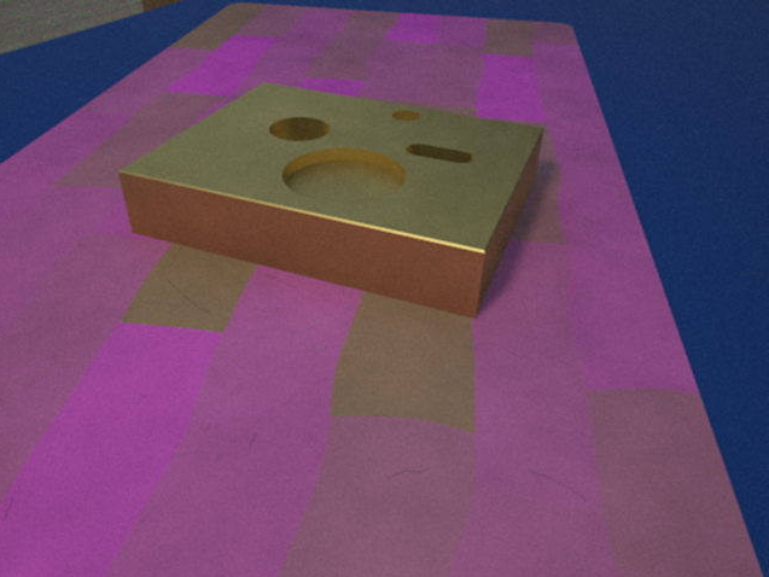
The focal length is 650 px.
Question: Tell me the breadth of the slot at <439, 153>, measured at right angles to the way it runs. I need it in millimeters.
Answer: 12 millimeters

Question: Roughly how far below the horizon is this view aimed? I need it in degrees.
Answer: 36 degrees

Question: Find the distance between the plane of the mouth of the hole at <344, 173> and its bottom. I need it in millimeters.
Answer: 6 millimeters

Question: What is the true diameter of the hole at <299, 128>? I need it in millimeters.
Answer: 28 millimeters

